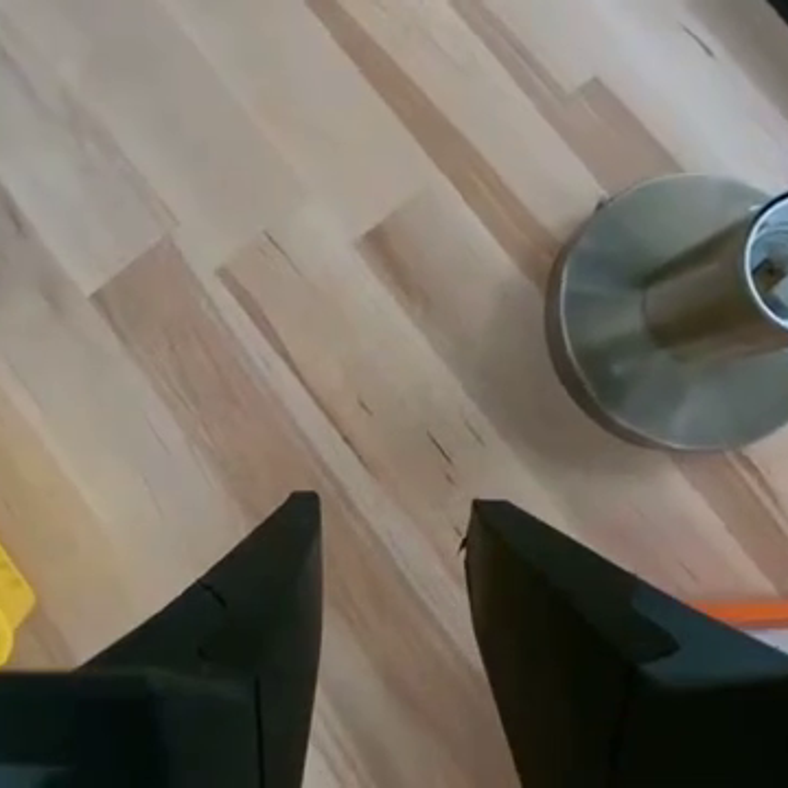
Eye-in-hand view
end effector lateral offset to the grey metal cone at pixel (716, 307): 4 inches to the right.
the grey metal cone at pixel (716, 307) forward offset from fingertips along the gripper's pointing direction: 4 inches.
